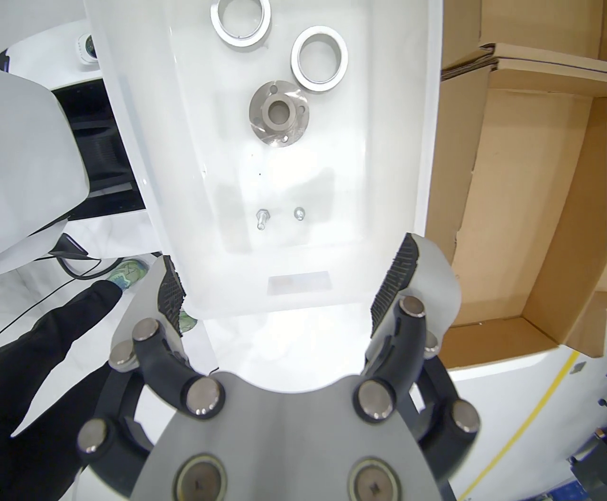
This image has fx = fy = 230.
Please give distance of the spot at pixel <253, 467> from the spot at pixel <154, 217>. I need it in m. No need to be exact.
0.16
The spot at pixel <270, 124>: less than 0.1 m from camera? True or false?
false
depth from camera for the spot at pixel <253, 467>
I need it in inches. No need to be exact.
2
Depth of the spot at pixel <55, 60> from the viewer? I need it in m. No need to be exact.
0.45
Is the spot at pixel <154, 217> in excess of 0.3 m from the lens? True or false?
false
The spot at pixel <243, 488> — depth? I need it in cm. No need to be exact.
4
